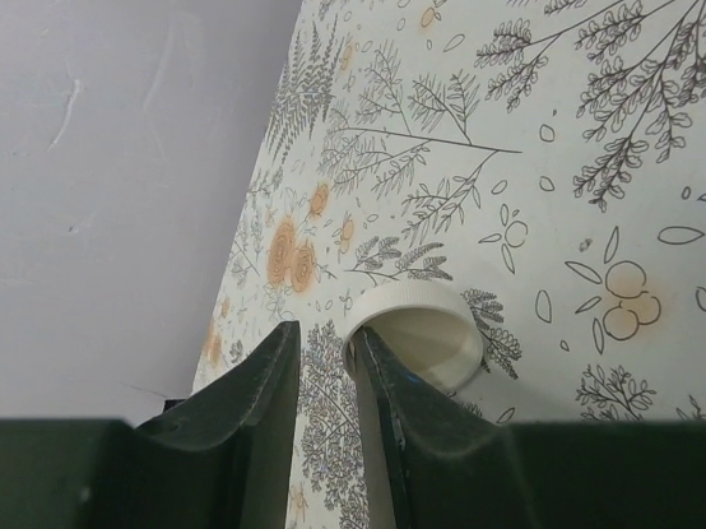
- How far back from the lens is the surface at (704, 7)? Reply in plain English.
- The surface at (704, 7) sits about 11.2 cm away.
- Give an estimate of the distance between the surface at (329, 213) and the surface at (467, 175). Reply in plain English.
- ~10.5 cm
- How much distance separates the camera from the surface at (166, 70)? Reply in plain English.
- About 40.2 cm.
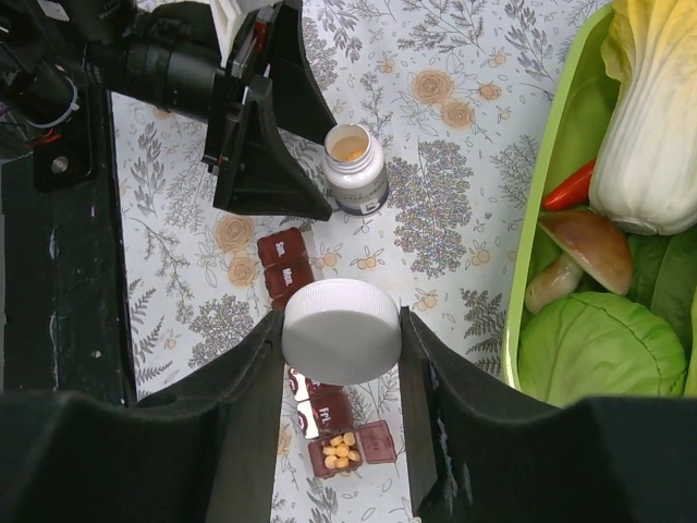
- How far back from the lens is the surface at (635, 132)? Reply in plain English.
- The surface at (635, 132) sits about 27.0 cm away.
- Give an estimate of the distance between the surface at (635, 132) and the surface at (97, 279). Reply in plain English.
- ~46.5 cm
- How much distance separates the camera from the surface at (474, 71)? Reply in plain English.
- About 41.4 cm.
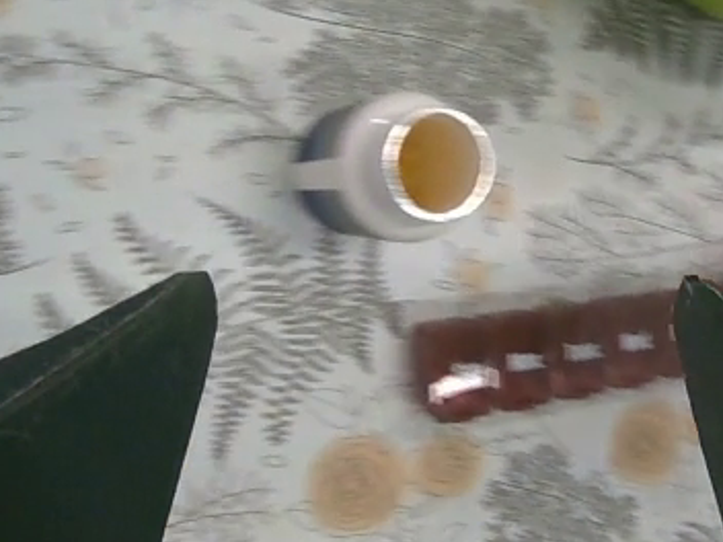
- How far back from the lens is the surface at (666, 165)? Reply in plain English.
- The surface at (666, 165) sits about 37.6 cm away.
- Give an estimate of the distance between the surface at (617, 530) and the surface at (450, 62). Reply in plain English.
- ~23.2 cm
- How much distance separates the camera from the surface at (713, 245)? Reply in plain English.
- About 38.9 cm.
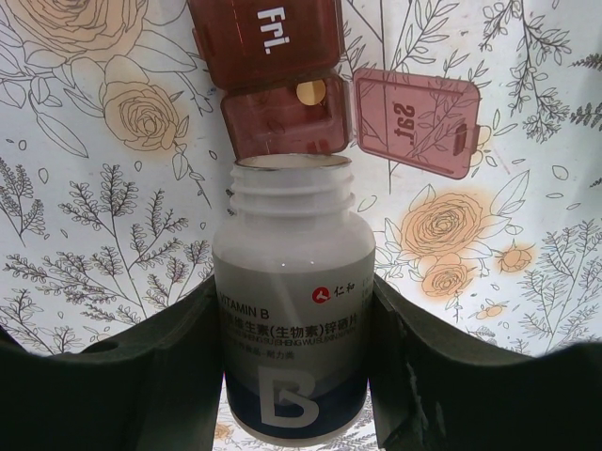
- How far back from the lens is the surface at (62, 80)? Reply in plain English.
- The surface at (62, 80) sits about 12.2 cm away.
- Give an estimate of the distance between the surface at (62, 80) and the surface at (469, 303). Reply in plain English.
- ~22.9 cm
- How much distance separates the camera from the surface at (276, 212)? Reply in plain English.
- About 9.6 cm.
